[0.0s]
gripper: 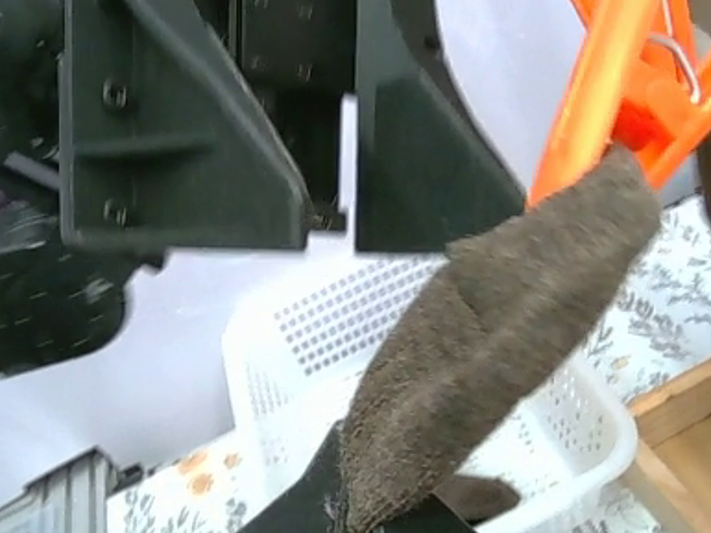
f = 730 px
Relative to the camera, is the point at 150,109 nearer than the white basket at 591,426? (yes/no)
Yes
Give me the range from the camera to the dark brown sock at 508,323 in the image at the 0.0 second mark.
9.3 centimetres
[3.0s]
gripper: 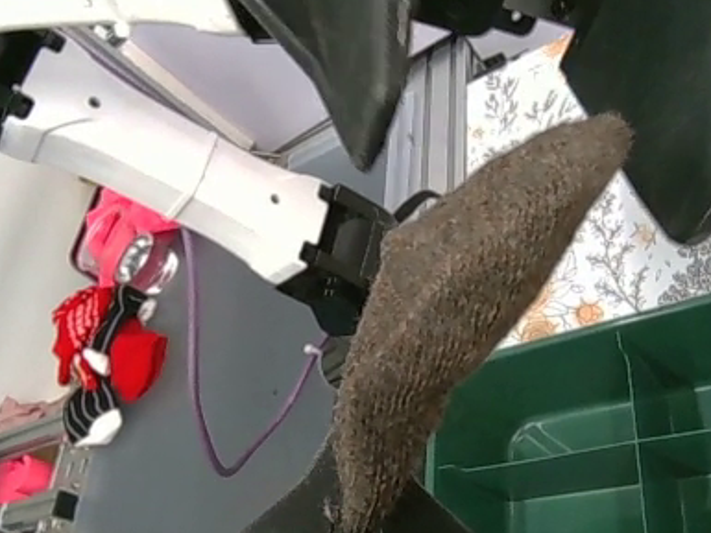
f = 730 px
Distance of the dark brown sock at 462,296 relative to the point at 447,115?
66.3 centimetres
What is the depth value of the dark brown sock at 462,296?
7.8 centimetres
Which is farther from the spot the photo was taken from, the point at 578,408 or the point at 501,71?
The point at 501,71
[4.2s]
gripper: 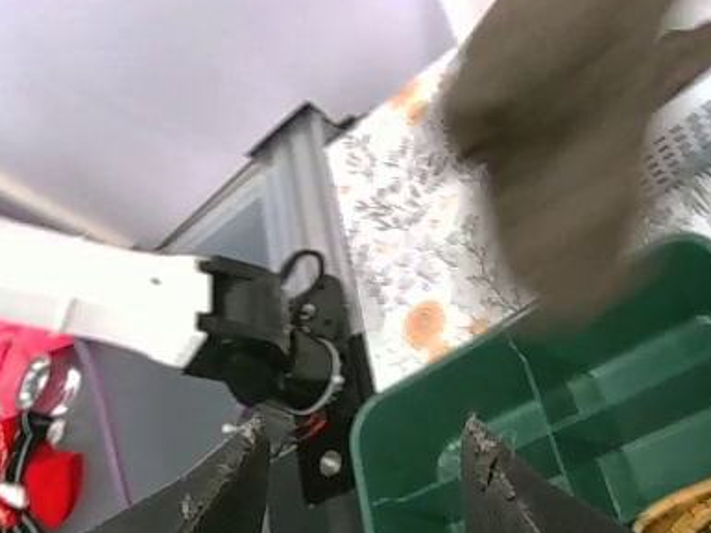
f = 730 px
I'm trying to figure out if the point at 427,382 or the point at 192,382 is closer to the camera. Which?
The point at 427,382
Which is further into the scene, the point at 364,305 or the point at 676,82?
The point at 364,305
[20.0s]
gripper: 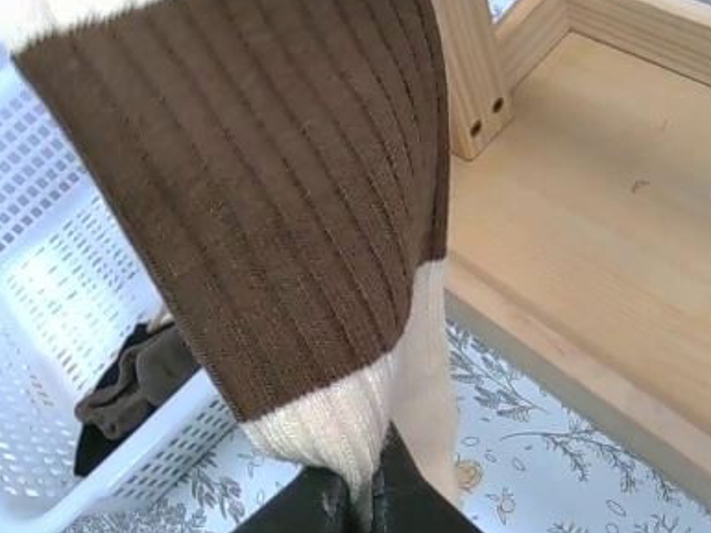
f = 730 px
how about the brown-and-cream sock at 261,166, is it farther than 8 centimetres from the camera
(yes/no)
Yes
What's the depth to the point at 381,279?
11.7 centimetres
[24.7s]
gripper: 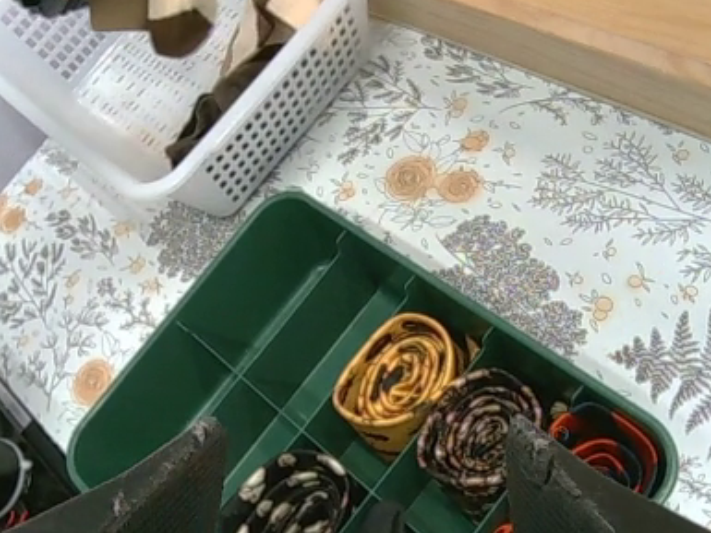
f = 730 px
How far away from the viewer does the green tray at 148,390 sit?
48.9 centimetres
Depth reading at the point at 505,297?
48.8 centimetres
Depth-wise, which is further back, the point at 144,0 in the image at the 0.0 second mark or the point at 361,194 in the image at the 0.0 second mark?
The point at 361,194 in the image at the 0.0 second mark
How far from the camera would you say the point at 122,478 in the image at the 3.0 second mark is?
76.4 centimetres
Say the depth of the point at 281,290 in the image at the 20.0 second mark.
10.8 centimetres
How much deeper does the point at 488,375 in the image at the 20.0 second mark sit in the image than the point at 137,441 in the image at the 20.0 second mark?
6.8 centimetres
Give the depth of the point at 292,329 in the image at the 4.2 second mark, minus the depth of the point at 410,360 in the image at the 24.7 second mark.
12.7 centimetres
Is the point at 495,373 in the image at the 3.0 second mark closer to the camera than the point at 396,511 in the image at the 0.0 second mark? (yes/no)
No
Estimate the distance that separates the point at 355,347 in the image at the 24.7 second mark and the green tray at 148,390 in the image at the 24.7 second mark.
14.4 centimetres
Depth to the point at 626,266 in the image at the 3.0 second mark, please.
49.9 centimetres
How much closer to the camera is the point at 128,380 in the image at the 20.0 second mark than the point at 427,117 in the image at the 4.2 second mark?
20.0 centimetres
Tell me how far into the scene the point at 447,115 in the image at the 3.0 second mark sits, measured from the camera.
71.9 centimetres
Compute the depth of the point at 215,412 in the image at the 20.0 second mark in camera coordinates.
41.5 centimetres
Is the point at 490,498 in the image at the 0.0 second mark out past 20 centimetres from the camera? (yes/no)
Yes
